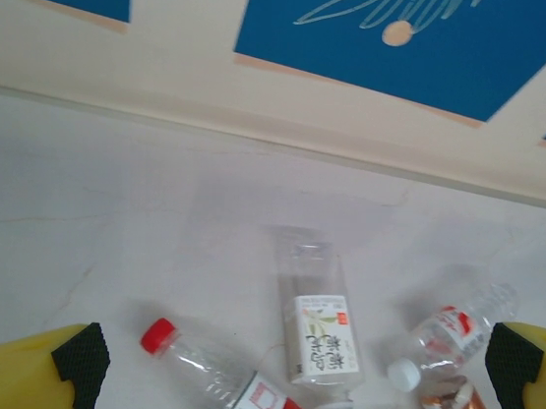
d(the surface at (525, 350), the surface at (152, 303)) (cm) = 38
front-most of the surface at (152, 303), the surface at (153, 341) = surface at (153, 341)
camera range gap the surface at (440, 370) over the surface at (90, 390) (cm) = 32
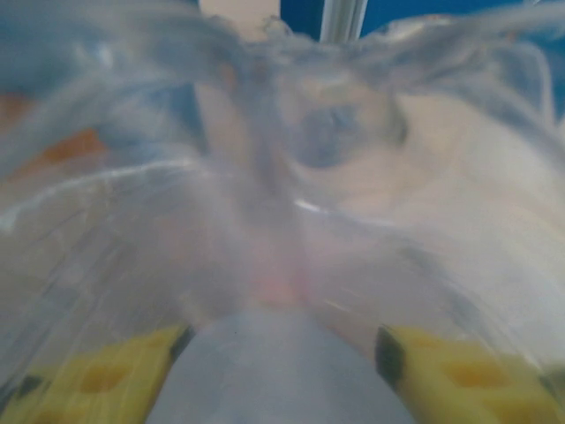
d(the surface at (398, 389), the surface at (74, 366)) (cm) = 7
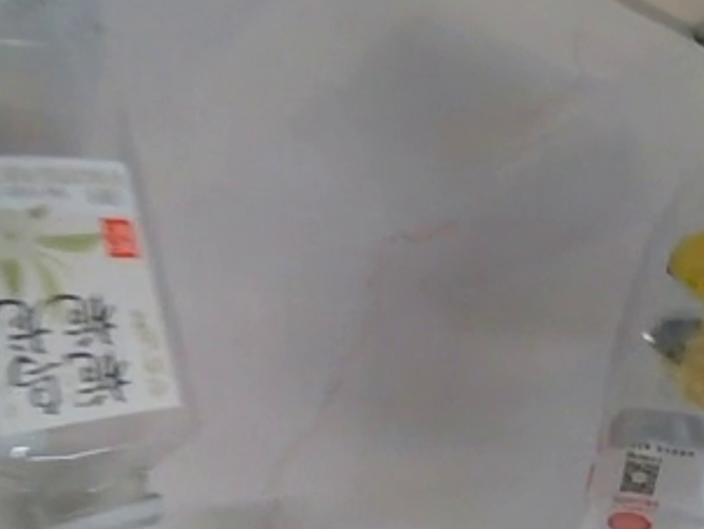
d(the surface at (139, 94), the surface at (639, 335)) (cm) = 22
